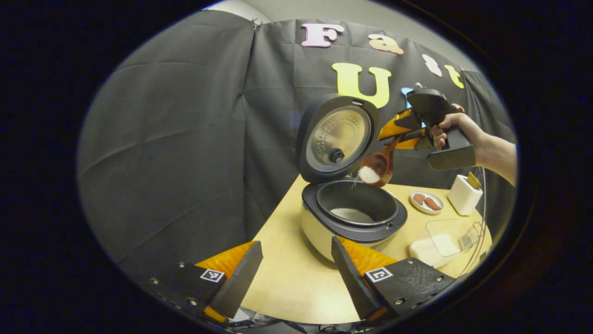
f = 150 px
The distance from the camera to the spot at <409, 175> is 73.6 centimeters.
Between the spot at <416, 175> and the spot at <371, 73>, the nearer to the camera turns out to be the spot at <371, 73>.
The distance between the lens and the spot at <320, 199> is 36.3 centimeters.
